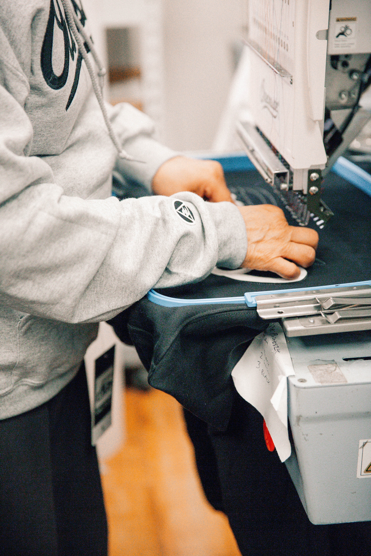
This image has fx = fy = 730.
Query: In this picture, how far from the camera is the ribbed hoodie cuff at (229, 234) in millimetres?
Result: 907
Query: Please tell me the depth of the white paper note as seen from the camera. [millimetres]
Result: 856
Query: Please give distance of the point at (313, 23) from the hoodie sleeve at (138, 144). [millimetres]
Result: 376
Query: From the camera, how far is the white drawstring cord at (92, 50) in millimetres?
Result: 1011
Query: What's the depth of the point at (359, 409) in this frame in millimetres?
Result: 802
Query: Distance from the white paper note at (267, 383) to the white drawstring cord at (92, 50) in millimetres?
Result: 513
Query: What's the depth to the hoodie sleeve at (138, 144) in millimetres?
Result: 1151
